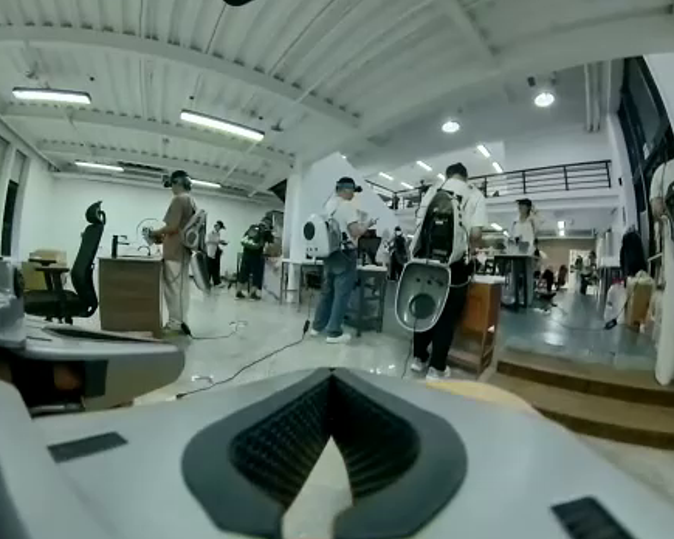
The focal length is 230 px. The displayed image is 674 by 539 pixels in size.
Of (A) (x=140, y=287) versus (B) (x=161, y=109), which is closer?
(A) (x=140, y=287)

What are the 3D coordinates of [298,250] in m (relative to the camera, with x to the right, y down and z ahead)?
(-0.726, -0.359, 4.325)

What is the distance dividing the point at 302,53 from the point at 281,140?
207.0cm

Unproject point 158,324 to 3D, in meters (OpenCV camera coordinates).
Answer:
(-1.400, 0.457, 1.564)

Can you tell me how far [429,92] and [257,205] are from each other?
4469mm

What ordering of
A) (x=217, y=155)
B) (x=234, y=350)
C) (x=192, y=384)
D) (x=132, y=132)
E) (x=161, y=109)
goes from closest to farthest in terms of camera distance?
(x=192, y=384)
(x=234, y=350)
(x=161, y=109)
(x=132, y=132)
(x=217, y=155)

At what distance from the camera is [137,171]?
407.3cm

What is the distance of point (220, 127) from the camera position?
2.65 m

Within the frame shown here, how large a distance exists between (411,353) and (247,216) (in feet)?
15.43

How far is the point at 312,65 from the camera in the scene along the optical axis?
1979 millimetres

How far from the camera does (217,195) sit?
4.83 metres

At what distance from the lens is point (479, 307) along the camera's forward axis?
5.235 ft

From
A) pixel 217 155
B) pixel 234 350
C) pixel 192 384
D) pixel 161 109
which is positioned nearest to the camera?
pixel 192 384

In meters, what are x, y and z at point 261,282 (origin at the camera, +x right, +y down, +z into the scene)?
(-1.443, 0.262, 4.326)

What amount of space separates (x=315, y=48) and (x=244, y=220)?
4.15 m

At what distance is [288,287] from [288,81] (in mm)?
3297

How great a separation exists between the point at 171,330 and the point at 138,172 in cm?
454.7

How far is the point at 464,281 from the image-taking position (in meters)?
1.54

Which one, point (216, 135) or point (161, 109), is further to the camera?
point (216, 135)

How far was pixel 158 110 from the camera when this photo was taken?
2.56 metres

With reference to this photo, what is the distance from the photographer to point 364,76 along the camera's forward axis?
2122 mm

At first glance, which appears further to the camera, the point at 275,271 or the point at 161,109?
the point at 275,271

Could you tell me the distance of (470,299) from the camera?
1.65m
